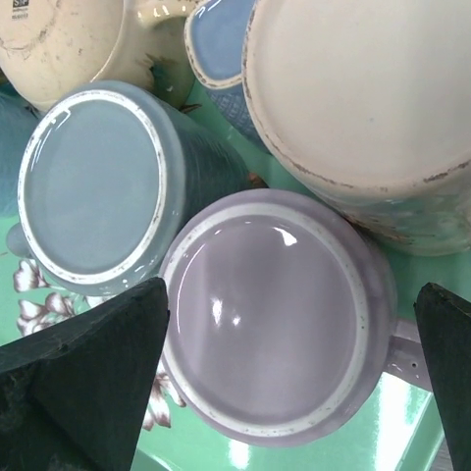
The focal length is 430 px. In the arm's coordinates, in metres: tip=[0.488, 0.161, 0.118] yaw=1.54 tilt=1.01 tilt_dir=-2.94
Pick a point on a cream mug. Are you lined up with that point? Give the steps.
Cream mug: at (399, 88)
Spot straight below the gripper: (301, 291)
Error right in the picture ≈ 0.044 m
Error up in the picture ≈ 0.047 m
Picture right, in the arm's axes = (cos(yaw), sin(yaw)) = (cos(1.54), sin(1.54)) = (0.031, 1.000)
Picture up, in the arm's axes = (-sin(yaw), cos(yaw)) = (-1.000, 0.031)
Move = error right · picture right + error up · picture up = 0.044 · (0.031, 1.000) + 0.047 · (-1.000, 0.031) = (-0.046, 0.045) m
Target = tip + move = (0.488, 0.161) + (-0.046, 0.045) = (0.442, 0.206) m
Length of the move = √((-0.046)² + 0.045²) = 0.064 m
Lined up (within 0.02 m)? 0.064 ≥ 0.02, so no
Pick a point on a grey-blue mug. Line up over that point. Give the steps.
Grey-blue mug: at (99, 187)
Spot straight below the gripper: (301, 291)
Error right in the picture ≈ -0.099 m
Error up in the picture ≈ 0.047 m
Picture right, in the arm's axes = (cos(yaw), sin(yaw)) = (cos(1.54), sin(1.54)) = (0.031, 1.000)
Picture up, in the arm's axes = (-sin(yaw), cos(yaw)) = (-1.000, 0.031)
Move = error right · picture right + error up · picture up = -0.099 · (0.031, 1.000) + 0.047 · (-1.000, 0.031) = (-0.050, -0.098) m
Target = tip + move = (0.488, 0.161) + (-0.050, -0.098) = (0.438, 0.063) m
Length of the move = √((-0.050)² + (-0.098)²) = 0.110 m
Already lined up (within 0.02 m)? 0.110 ≥ 0.02, so no
